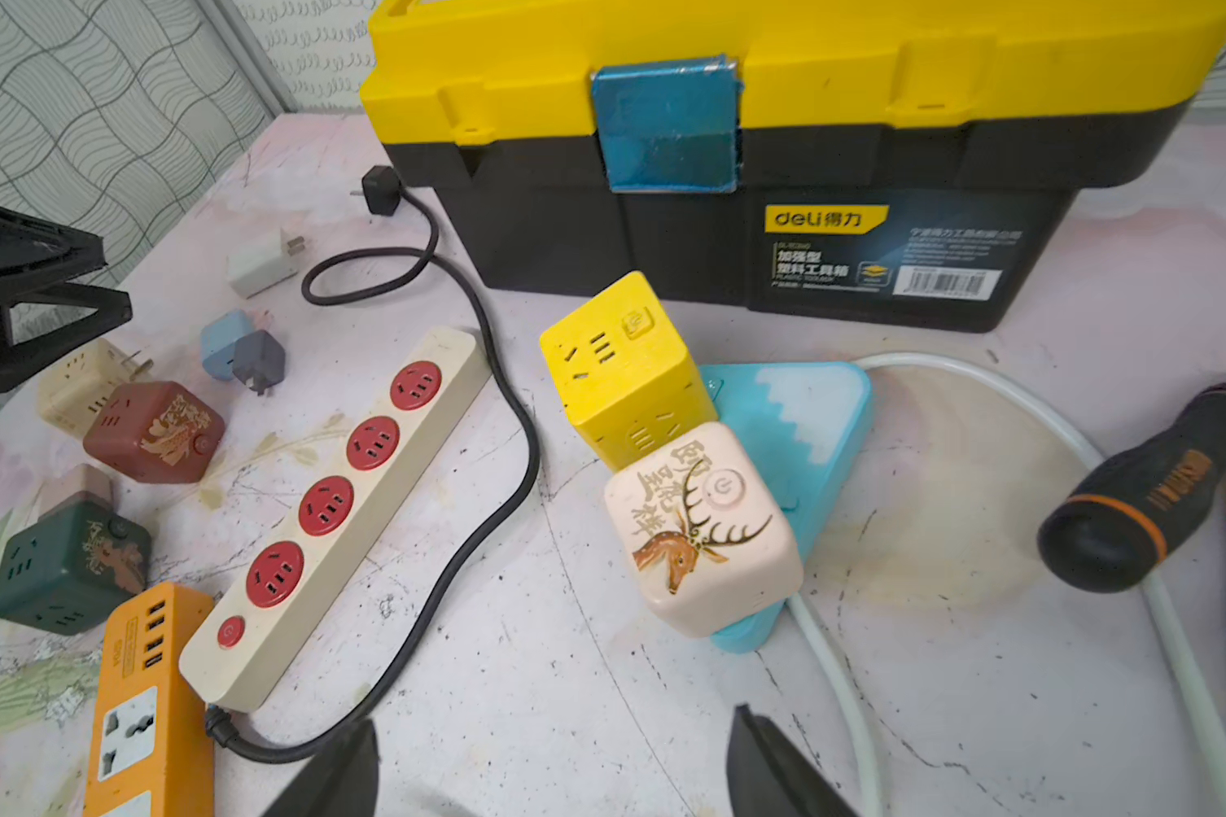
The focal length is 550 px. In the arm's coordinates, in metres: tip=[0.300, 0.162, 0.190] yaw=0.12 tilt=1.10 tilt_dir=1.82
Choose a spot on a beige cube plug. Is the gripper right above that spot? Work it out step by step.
Beige cube plug: pixel (697, 517)
Where the gripper would land: (652, 814)
Gap right in the image ≈ 0.034 m
Gap up in the image ≈ 0.080 m
Image right, in the arm's axes = (cos(yaw), sin(yaw)) = (cos(0.12), sin(0.12)) = (0.993, 0.120)
Image up, in the arm's axes = (-sin(yaw), cos(yaw)) = (-0.120, 0.993)
Move = gap right × image right + gap up × image up = 0.034 × (0.993, 0.120) + 0.080 × (-0.120, 0.993) = (0.024, 0.084) m
New position = tip + move = (0.300, 0.162) + (0.024, 0.084) = (0.324, 0.246) m
Distance to move = √(0.024² + 0.084²) = 0.087 m
Lined up (within 0.02 m)? 0.087 ≥ 0.02, so no
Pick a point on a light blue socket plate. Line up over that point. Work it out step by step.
Light blue socket plate: pixel (794, 409)
Where the gripper would land: (652, 814)
Gap right in the image ≈ 0.088 m
Gap up in the image ≈ 0.147 m
Image right, in the arm's axes = (cos(yaw), sin(yaw)) = (cos(0.12), sin(0.12)) = (0.993, 0.120)
Image up, in the arm's axes = (-sin(yaw), cos(yaw)) = (-0.120, 0.993)
Move = gap right × image right + gap up × image up = 0.088 × (0.993, 0.120) + 0.147 × (-0.120, 0.993) = (0.070, 0.157) m
New position = tip + move = (0.300, 0.162) + (0.070, 0.157) = (0.370, 0.319) m
Distance to move = √(0.070² + 0.157²) = 0.172 m
Lined up before moving (within 0.02 m)? 0.172 ≥ 0.02, so no
